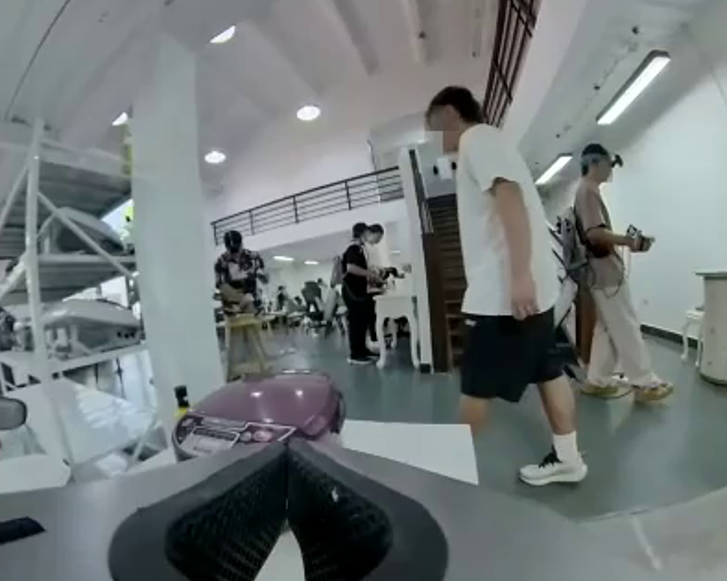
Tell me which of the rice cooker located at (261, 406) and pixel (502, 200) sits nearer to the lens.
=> rice cooker located at (261, 406)
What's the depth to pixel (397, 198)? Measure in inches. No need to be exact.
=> 264
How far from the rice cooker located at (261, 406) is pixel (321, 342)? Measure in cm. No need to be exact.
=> 447
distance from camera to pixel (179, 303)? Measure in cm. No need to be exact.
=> 98
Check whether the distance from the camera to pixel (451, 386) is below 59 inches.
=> No
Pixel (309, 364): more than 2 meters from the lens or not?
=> Yes
